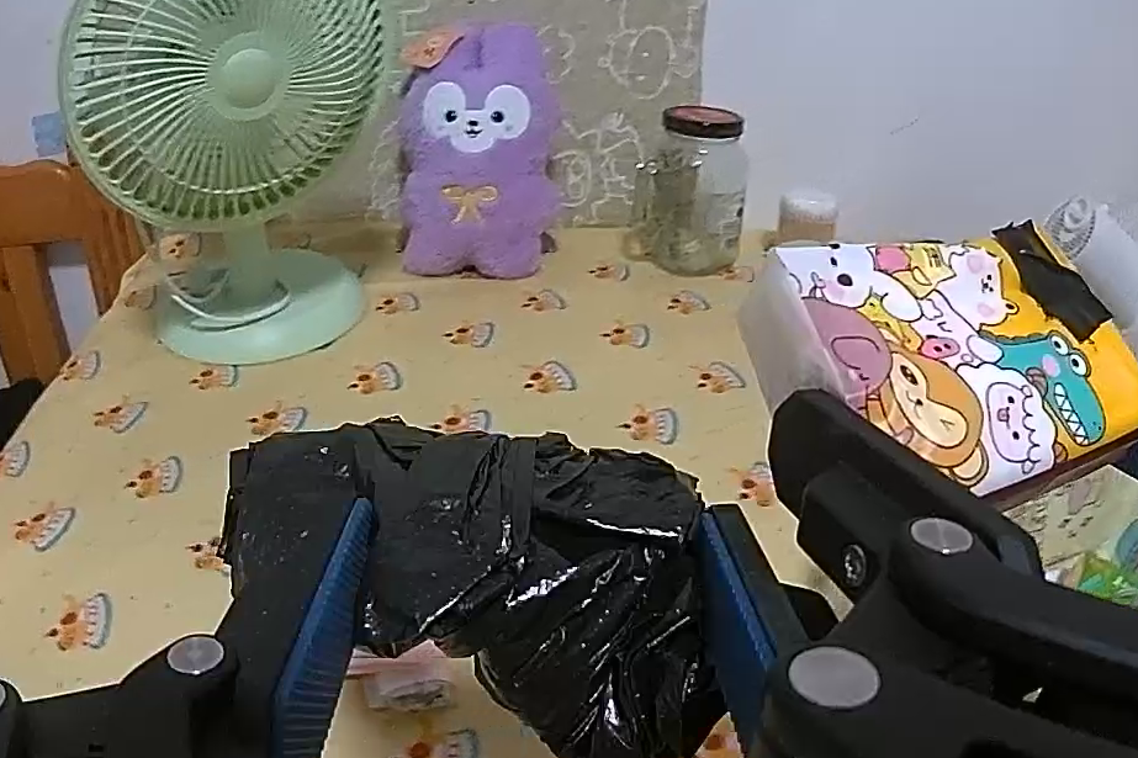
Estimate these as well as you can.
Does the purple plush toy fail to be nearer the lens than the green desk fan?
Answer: yes
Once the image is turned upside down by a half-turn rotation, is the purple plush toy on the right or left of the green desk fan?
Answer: left
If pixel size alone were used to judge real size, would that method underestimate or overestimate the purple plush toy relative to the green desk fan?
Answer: underestimate
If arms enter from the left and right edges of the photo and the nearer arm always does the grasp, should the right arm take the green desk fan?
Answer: no
